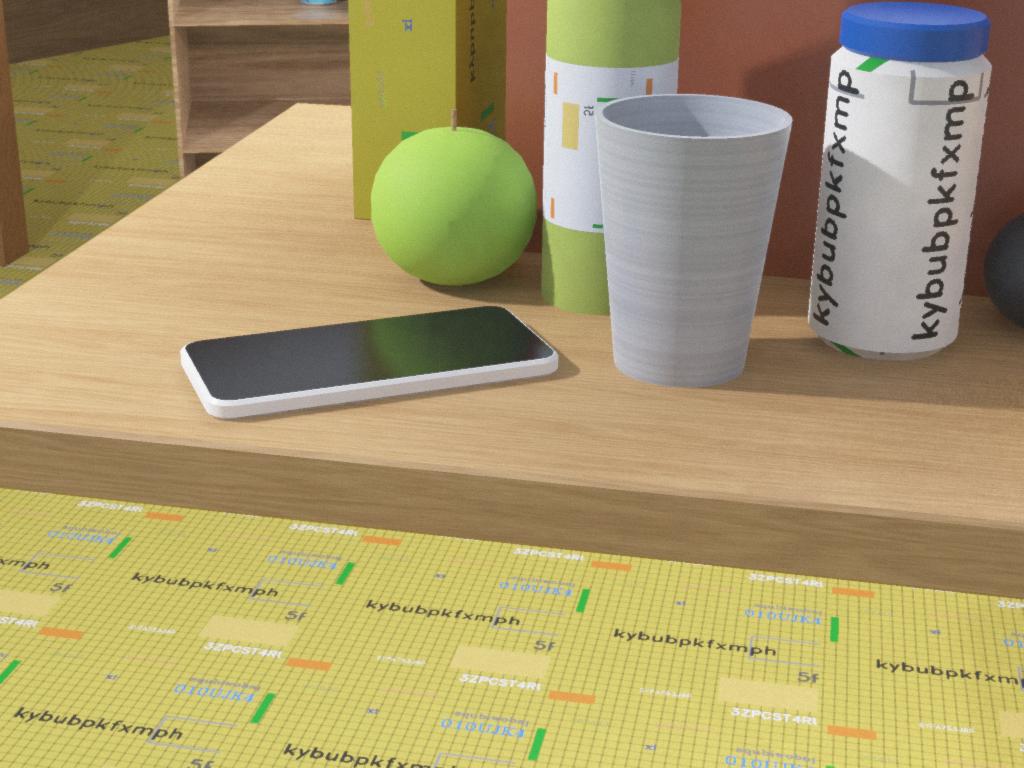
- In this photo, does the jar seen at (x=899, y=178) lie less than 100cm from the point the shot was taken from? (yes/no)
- Yes
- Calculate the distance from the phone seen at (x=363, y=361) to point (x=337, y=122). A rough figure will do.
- 46cm
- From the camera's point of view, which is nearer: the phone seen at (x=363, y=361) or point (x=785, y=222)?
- The phone seen at (x=363, y=361)
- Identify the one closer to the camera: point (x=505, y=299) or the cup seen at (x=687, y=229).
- The cup seen at (x=687, y=229)
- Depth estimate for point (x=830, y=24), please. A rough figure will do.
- 74cm
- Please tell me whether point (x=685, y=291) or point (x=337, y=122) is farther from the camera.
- Point (x=337, y=122)
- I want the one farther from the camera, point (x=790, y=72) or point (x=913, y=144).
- Point (x=790, y=72)
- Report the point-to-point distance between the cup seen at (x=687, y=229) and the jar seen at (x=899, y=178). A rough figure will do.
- 10cm
